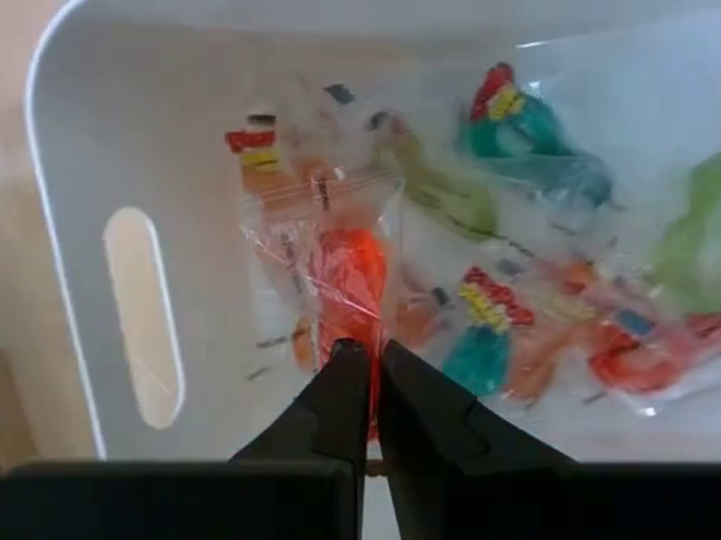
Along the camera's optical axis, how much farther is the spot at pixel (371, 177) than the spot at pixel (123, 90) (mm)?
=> 48
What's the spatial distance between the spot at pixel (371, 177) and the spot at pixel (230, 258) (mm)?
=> 53
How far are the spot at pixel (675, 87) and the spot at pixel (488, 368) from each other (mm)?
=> 96
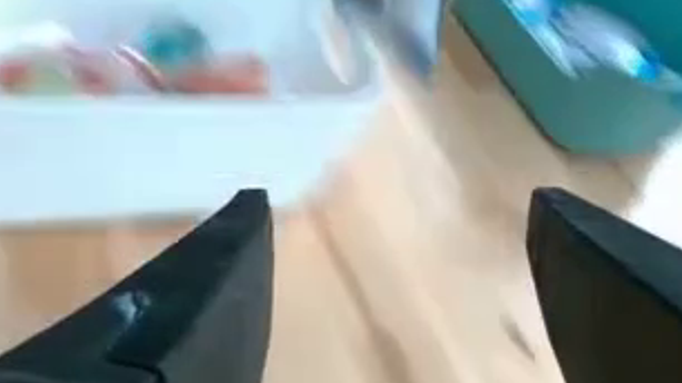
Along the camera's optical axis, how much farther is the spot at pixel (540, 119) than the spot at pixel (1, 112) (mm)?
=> 208
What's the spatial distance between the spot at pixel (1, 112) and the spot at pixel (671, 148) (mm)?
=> 421
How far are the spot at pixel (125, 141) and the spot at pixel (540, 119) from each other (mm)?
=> 275
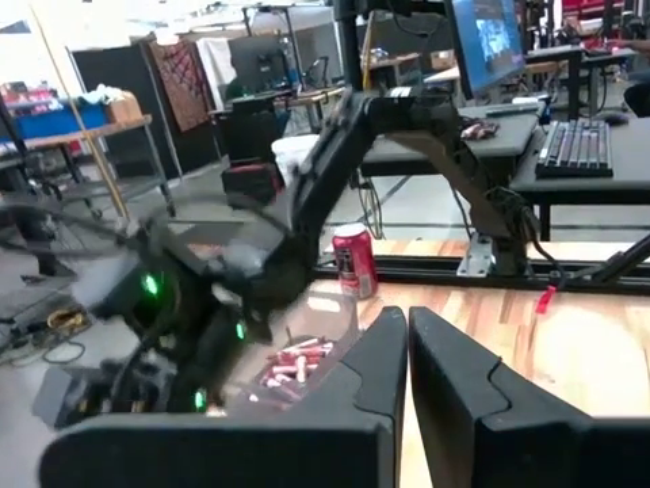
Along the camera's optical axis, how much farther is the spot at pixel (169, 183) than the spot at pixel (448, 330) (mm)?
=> 5533
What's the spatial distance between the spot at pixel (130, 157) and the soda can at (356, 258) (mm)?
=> 4624
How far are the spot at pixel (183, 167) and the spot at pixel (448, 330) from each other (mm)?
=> 6123
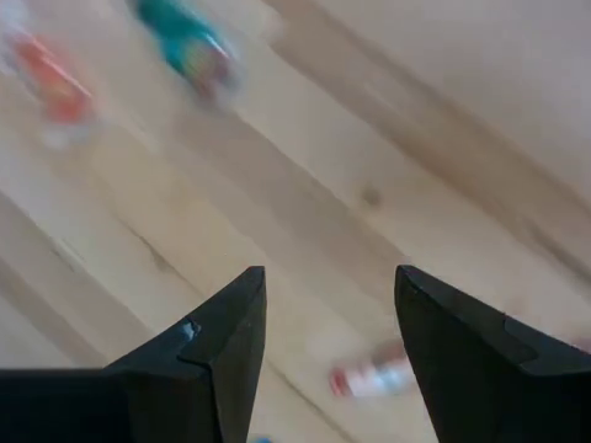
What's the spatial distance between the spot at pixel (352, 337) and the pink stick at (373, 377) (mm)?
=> 21
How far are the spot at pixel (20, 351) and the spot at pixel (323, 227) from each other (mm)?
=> 244
